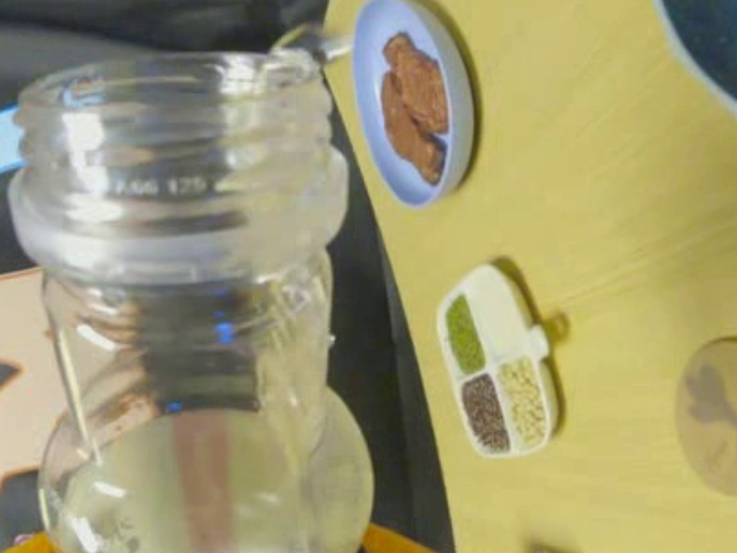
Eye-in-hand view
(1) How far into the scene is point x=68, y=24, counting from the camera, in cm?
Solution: 78 cm
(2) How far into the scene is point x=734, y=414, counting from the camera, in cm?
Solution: 27 cm
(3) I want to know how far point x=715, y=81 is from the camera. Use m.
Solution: 0.19 m
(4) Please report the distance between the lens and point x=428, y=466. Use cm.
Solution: 81 cm
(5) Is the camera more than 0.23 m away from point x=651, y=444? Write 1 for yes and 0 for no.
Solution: 1
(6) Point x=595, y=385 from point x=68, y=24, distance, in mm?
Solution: 905 mm
